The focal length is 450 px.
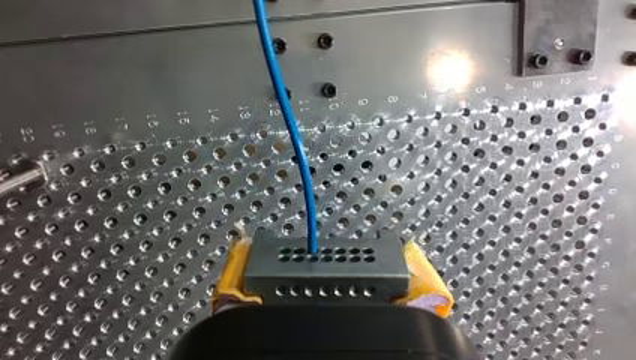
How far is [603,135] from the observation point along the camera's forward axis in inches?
12.78

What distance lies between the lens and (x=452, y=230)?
335 millimetres

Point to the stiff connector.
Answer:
[327, 272]

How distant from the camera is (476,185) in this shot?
12.93 inches

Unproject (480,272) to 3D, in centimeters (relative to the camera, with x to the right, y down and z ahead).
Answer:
(12.3, 6.1, 34.7)

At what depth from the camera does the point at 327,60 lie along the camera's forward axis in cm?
29.5

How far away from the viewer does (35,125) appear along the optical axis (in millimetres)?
291

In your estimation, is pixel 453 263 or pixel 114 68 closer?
pixel 114 68

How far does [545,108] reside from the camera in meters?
0.316

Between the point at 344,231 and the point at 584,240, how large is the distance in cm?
18.5

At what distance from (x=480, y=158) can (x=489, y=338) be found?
0.490 feet

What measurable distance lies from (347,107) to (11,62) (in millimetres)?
212

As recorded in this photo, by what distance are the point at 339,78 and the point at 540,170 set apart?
6.33 inches

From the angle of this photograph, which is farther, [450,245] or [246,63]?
[450,245]

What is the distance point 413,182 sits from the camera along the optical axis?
1.058ft

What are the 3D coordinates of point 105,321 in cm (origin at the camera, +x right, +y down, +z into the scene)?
(-15.7, 9.4, 33.2)

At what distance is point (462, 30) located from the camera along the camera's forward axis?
11.68 inches
